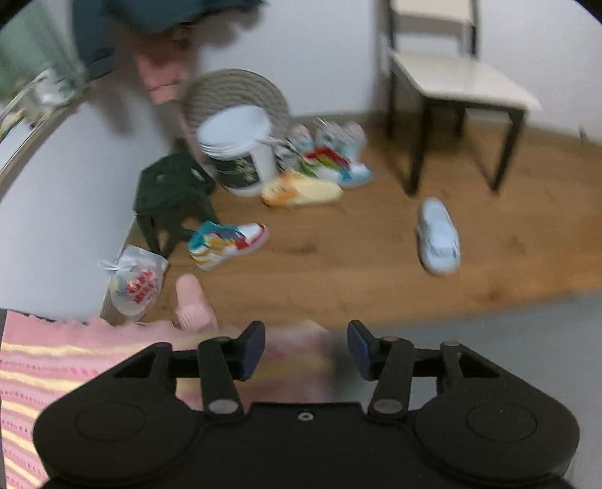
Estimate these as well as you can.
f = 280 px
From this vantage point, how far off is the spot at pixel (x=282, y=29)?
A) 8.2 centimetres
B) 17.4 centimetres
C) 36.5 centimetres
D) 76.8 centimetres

D) 76.8 centimetres

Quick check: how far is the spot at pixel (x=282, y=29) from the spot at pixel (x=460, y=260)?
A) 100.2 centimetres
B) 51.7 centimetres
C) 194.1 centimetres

A) 100.2 centimetres

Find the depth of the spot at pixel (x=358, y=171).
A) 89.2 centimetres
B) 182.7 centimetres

A) 89.2 centimetres

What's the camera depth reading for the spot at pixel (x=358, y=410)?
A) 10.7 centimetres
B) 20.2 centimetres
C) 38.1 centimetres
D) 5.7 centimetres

D) 5.7 centimetres

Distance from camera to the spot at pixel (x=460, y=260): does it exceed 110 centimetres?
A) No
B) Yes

A) No

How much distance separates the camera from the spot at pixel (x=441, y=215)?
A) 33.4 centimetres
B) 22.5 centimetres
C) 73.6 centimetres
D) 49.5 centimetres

C) 73.6 centimetres

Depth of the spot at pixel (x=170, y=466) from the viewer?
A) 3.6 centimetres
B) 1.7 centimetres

A) 3.6 centimetres

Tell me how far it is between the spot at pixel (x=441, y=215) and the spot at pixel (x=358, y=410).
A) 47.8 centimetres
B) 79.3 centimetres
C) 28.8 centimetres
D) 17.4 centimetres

B) 79.3 centimetres

